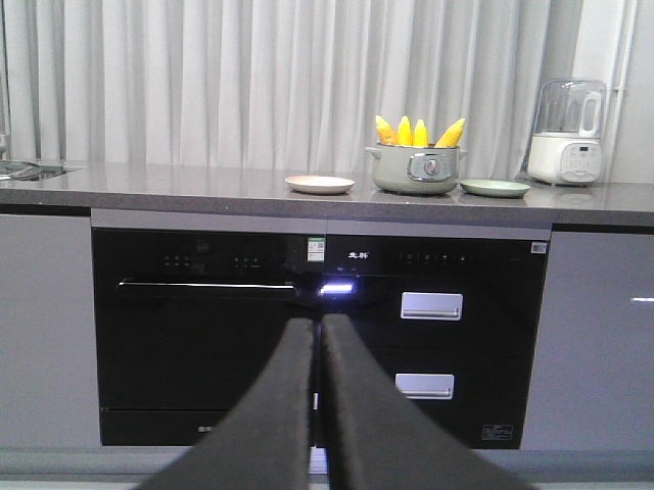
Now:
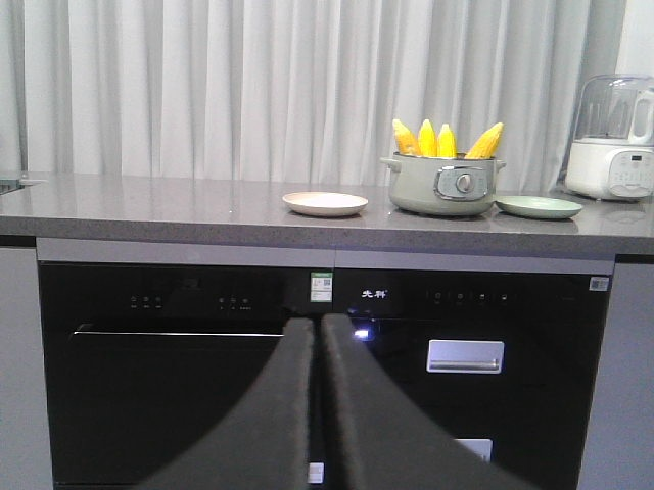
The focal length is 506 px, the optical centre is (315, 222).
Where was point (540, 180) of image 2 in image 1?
[506, 168]
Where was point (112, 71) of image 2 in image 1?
[139, 75]
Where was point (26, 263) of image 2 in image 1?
[82, 229]
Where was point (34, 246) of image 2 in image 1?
[89, 215]
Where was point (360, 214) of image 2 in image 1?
[347, 192]
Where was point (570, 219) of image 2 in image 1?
[521, 198]
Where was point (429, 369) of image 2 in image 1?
[403, 316]
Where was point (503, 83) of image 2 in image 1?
[473, 85]
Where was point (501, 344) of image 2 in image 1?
[460, 296]
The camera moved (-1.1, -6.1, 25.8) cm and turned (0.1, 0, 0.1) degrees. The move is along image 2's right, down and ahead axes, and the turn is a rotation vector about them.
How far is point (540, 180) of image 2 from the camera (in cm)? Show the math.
Match in image 1: (506, 168)
Lens distortion: small
Corrected for the turn = (506, 168) rotated by (-0.1, 0, -0.1) degrees = (506, 169)
Shift in x = 506 − 540 = -34 px
Pixels from centre = 506 − 315 = 191 px
Depth = (focal length × move right − pixels from centre × move ahead) ÷ shift = (506 × (-1.1) − 191 × 25.8) ÷ (-34) = (-556.6 − 4927.8) ÷ (-34) = -5484.4 ÷ (-34) = 161.3 cm
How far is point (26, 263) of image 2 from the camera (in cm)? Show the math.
Match in image 1: (82, 229)
Lens distortion: small
Corrected for the turn = (82, 229) rotated by (-0.1, 0, -0.1) degrees = (82, 230)
Shift in x = 82 − 26 = 56 px
Pixels from centre = 82 − 315 = -233 px
Depth = (focal length × move right − pixels from centre × move ahead) ÷ shift = (506 × (-1.1) − (-233) × 25.8) ÷ 56 = (-556.6 − (-6011.4)) ÷ 56 = 5454.8 ÷ 56 = 97.4 cm
